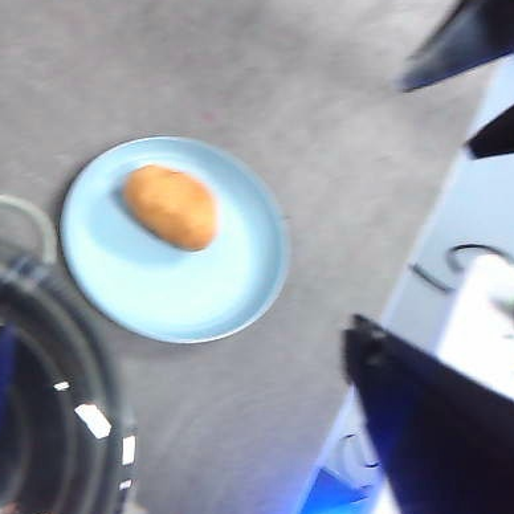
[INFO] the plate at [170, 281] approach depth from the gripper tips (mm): 355
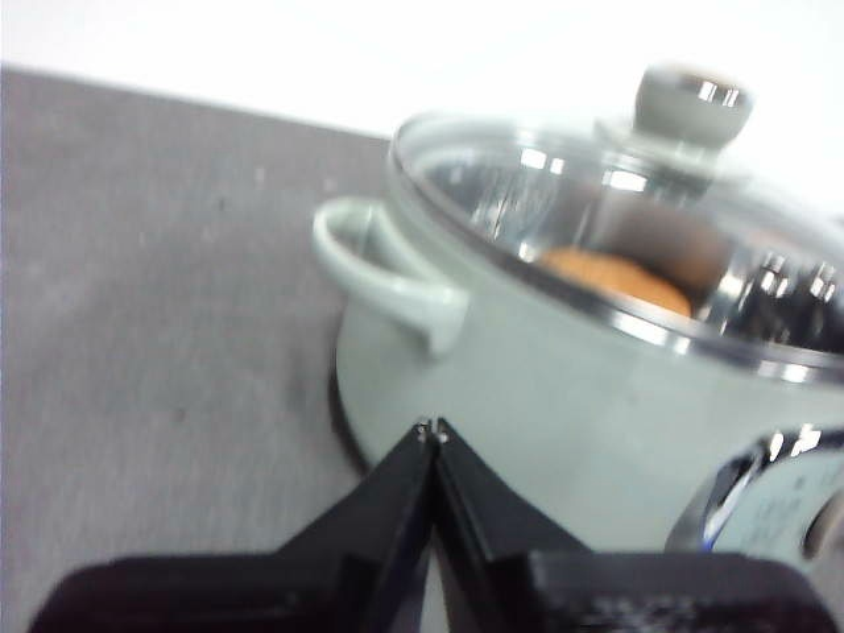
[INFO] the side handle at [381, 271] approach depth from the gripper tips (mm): 90
